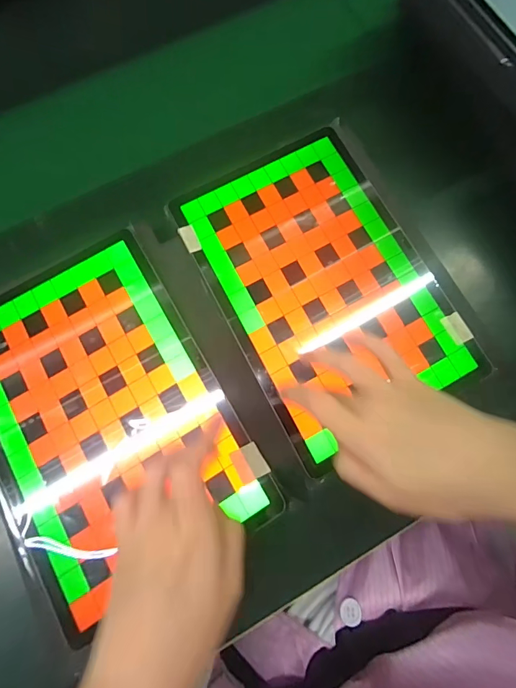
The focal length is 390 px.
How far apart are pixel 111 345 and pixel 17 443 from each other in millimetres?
96

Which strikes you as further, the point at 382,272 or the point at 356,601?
the point at 356,601

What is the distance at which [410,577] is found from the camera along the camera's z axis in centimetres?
37.7

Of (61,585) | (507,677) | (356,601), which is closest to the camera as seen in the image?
(507,677)

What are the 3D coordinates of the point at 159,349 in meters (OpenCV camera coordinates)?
(-0.076, 0.001, 0.310)

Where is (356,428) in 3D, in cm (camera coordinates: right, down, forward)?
(5.8, 4.7, 22.8)

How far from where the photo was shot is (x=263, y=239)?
1.046 feet

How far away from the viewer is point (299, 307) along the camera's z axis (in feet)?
1.022

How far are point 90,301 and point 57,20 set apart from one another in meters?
0.423

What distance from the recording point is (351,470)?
0.767 ft

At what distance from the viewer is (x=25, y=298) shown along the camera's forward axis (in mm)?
322

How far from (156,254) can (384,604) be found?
0.367 meters

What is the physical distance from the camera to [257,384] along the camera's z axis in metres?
0.306

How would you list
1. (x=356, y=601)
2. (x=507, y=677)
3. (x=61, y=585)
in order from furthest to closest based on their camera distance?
(x=356, y=601) > (x=61, y=585) > (x=507, y=677)

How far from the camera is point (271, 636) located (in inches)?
16.58

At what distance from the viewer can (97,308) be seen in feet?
1.039

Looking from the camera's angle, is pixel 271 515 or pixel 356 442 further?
pixel 271 515

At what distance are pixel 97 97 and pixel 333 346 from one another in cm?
39.0

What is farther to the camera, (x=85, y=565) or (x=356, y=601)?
(x=356, y=601)

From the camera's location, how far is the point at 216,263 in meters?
0.319

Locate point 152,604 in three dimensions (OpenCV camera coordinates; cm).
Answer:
(-5.2, 13.0, 21.9)

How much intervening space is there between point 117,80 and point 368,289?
14.65 inches

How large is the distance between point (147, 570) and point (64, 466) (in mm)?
122
